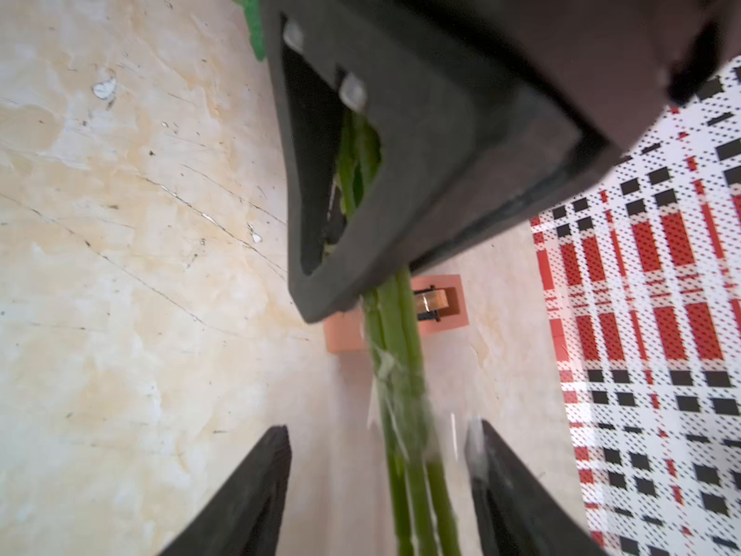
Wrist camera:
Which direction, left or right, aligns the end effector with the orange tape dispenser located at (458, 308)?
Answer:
Right, judging by the image.
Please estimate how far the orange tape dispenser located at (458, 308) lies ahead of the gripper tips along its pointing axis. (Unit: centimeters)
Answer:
Approx. 17.2 centimeters.
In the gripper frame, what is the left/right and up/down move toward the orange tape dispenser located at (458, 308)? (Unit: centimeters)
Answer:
You'd move 7.2 centimeters to the right and 6.1 centimeters down.
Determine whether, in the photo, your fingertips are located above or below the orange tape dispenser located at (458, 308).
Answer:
The fingertips appear below the orange tape dispenser located at (458, 308) in the photo.
